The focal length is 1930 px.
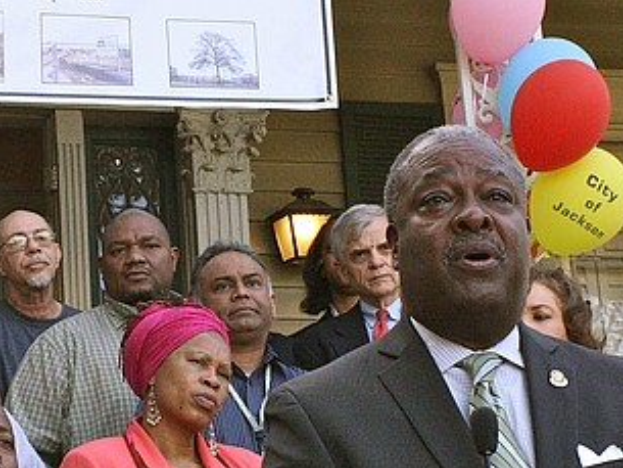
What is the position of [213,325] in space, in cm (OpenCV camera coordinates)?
(-27, 26, 540)

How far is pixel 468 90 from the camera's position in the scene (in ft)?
22.9

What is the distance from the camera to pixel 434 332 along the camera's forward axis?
9.26 ft

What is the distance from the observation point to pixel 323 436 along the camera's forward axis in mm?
2722

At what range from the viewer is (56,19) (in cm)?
671

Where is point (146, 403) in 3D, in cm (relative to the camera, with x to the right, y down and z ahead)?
(-46, 47, 533)

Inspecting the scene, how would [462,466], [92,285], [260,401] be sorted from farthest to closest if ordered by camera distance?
[92,285] → [260,401] → [462,466]

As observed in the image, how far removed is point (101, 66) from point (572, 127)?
5.38 feet

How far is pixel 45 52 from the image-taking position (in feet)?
21.8

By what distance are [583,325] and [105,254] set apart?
1577 millimetres

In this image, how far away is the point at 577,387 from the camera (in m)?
2.79

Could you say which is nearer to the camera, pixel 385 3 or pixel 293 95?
pixel 293 95

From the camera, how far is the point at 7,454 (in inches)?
185

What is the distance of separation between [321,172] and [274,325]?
0.88 metres

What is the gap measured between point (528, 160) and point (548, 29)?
3.59 m

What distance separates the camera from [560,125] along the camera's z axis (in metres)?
6.68

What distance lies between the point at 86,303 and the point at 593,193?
2.84 metres

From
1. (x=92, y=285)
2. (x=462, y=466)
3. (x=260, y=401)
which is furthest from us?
(x=92, y=285)

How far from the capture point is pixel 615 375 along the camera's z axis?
9.30ft

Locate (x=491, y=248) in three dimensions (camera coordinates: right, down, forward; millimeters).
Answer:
(254, 20, 2767)

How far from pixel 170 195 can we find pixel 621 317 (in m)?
2.62
